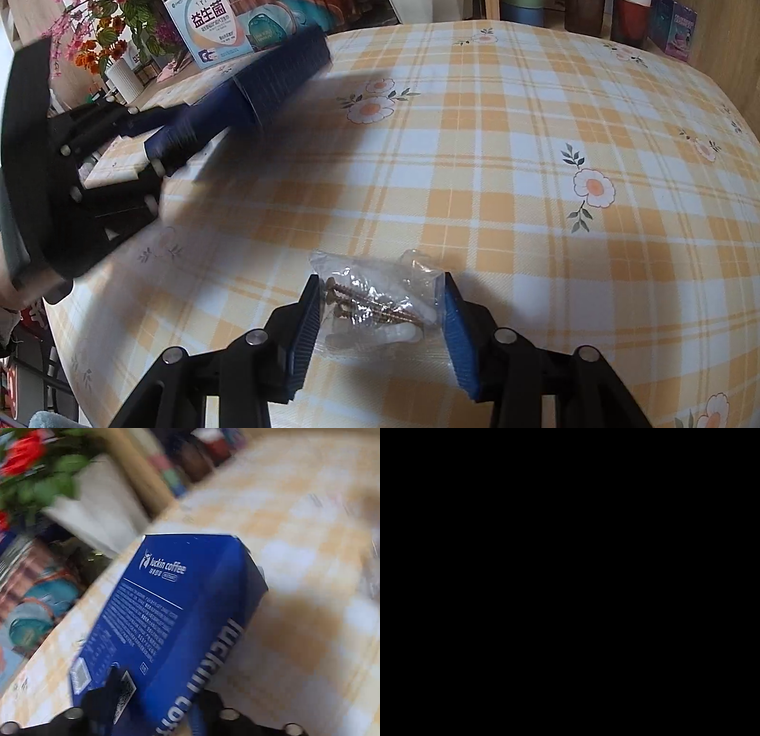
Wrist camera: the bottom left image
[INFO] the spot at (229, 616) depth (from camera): 9.2 centimeters.
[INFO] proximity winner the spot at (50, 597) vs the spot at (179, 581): The spot at (179, 581).
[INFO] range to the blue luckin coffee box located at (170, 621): 10.7 centimeters.
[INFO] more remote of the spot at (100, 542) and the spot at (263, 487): The spot at (100, 542).
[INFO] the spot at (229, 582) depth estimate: 9.6 centimeters.
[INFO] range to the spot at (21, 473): 22.2 centimeters.
